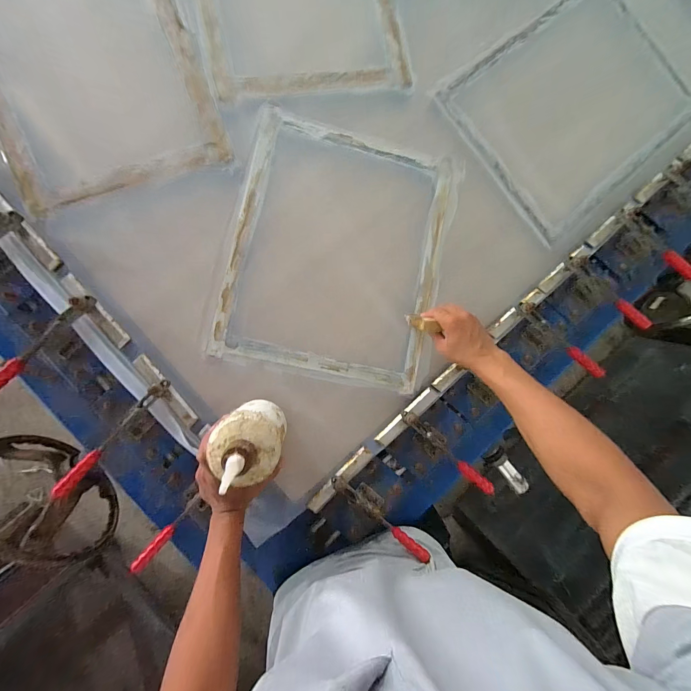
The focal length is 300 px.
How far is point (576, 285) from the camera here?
640 millimetres

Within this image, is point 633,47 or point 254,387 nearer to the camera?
point 254,387

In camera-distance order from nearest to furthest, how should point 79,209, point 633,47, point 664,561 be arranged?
point 664,561 < point 79,209 < point 633,47

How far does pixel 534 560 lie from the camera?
3.404ft

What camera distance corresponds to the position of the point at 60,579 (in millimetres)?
944

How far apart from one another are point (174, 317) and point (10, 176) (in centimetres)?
36.5

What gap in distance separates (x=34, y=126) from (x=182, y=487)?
698 millimetres

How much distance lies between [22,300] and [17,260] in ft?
0.220

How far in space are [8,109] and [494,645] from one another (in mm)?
1001

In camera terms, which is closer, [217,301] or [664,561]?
[664,561]

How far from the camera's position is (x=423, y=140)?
631 millimetres

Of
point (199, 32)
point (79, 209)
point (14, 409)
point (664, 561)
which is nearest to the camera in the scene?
point (664, 561)

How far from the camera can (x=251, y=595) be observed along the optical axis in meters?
0.539

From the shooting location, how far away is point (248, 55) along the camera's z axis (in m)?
0.595

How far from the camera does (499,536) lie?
1.140 metres

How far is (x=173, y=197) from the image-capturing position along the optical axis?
55.3 cm

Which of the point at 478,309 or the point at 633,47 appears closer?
the point at 478,309

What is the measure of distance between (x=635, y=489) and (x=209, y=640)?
19.16 inches

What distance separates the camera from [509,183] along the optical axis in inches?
25.21

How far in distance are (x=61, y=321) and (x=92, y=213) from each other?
200 millimetres

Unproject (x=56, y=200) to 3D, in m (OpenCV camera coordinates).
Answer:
(-0.506, -0.253, 0.533)

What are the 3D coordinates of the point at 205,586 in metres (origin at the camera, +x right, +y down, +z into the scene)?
(-0.177, 0.305, 0.385)

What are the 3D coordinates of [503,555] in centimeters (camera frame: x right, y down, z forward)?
(59.0, 78.6, 113.9)
